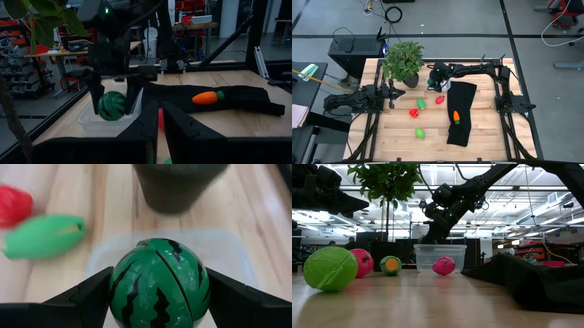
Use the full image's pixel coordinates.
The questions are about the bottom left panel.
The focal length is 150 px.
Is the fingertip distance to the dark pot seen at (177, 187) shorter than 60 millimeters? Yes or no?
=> no
